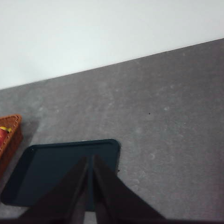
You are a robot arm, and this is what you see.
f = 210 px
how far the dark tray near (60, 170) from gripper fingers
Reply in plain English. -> Right now, the dark tray near (60, 170) is 37.8 cm from the gripper tips.
